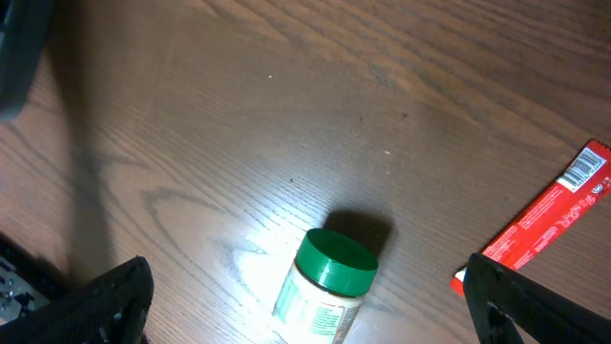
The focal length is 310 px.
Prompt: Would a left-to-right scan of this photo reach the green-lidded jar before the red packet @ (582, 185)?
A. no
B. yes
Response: B. yes

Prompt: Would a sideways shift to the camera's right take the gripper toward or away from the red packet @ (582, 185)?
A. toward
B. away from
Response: A. toward

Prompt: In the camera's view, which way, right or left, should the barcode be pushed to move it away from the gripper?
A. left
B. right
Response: B. right

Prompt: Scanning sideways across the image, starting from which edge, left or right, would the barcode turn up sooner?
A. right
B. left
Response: A. right

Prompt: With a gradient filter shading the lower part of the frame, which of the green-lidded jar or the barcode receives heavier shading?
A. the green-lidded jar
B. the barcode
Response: A. the green-lidded jar

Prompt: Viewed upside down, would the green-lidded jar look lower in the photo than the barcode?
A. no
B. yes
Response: A. no

